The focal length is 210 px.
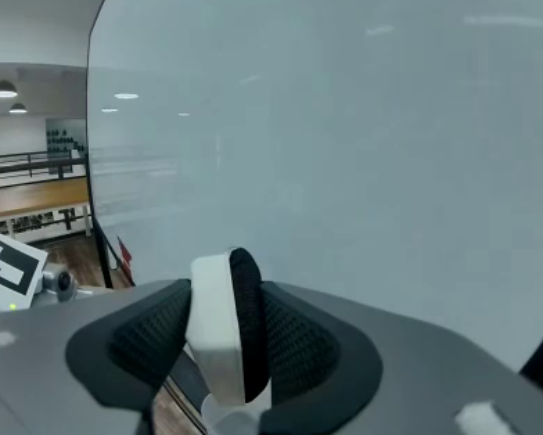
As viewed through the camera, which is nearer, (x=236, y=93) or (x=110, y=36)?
(x=236, y=93)

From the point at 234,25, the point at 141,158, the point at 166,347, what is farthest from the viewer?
the point at 141,158

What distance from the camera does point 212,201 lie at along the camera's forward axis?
0.189 metres

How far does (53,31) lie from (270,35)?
2.987 metres

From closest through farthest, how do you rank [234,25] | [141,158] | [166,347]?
[166,347]
[234,25]
[141,158]

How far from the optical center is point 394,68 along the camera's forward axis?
0.079 meters

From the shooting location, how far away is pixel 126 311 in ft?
0.231

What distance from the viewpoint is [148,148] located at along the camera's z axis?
252mm

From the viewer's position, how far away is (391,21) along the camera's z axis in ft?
0.229

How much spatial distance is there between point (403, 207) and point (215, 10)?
0.668 ft

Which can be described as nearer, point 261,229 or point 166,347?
point 166,347

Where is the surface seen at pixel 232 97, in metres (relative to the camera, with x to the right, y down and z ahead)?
(-0.028, -0.092, 0.142)

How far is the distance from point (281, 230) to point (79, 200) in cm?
178.8

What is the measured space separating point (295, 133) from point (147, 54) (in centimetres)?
26.7

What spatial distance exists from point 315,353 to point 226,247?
129 mm

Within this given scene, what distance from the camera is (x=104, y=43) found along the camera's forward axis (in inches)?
12.91

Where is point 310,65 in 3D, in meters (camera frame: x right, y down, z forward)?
(0.026, -0.084, 0.102)

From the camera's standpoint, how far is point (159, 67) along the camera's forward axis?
0.625 feet

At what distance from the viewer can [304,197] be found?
0.130 meters

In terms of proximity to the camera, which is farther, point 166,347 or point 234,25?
point 234,25

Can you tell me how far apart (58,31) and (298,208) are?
3057 mm

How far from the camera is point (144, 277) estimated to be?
0.385 metres

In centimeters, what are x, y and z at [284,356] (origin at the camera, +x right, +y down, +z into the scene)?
(0.9, 6.8, 9.8)
